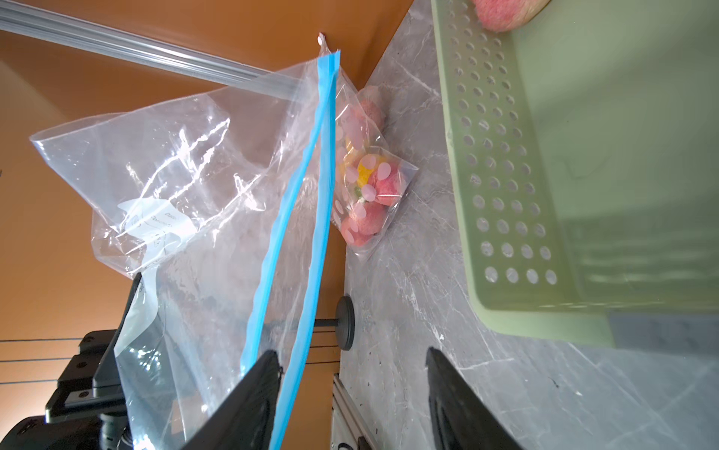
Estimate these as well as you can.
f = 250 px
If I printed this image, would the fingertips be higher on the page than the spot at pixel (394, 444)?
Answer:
yes
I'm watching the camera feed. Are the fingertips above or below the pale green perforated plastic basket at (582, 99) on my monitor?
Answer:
below
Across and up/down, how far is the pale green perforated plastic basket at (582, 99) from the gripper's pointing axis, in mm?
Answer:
158 millimeters right; 80 millimeters up
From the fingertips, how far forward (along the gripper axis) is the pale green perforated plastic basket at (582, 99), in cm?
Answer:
around 12.8 centimeters
